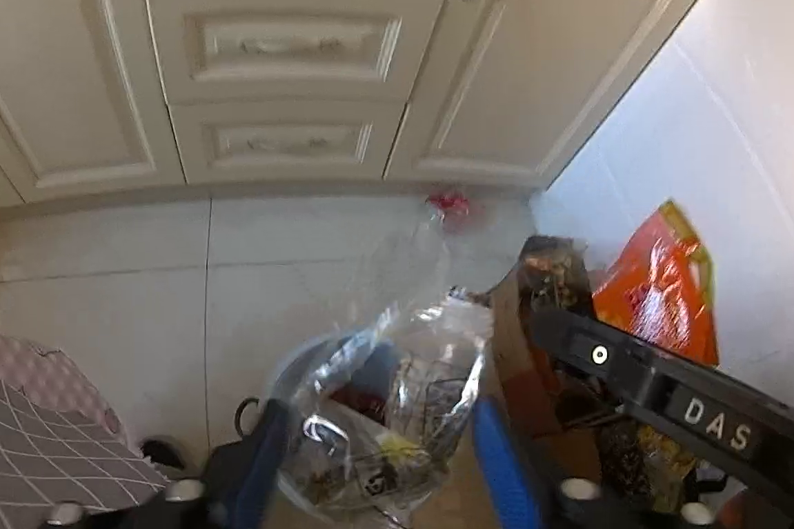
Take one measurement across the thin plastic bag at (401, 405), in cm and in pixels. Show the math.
True span ≈ 4.5 cm
Edge pixels: (305, 370), (464, 428)
Span in the image = sqrt((464 - 305)^2 + (428 - 370)^2) = 169 px
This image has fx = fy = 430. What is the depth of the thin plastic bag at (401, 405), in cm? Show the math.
Distance = focal length * true span / span in the image = 430 * 4.5 / 169 = 11.4 cm
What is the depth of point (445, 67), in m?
0.60
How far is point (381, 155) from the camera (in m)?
0.79
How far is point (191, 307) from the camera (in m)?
0.77
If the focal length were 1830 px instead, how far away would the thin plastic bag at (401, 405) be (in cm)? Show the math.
Distance = focal length * true span / span in the image = 1830 * 4.5 / 169 = 48.7 cm
